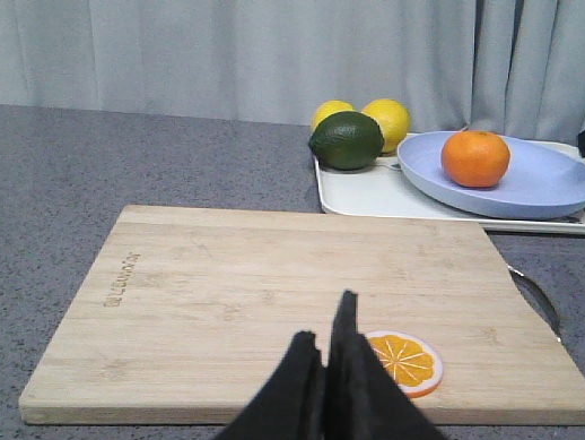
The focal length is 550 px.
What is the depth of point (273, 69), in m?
0.771
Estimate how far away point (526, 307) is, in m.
0.414
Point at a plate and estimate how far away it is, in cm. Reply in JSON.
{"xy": [543, 186], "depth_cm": 67.3}
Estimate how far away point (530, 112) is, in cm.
83.4
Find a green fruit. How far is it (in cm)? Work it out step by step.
Location: (346, 141)
Endpoints: (310, 140), (383, 140)
Size in pixels = 383 − 310 = 73 px
Real size ≈ 8.5 cm
Distance = focal length × real size / size in pixels = 550 × 8.5 / 73 = 64.0 cm
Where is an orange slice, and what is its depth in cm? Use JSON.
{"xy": [408, 359], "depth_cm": 34.4}
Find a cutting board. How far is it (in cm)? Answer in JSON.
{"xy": [190, 305], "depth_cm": 37.8}
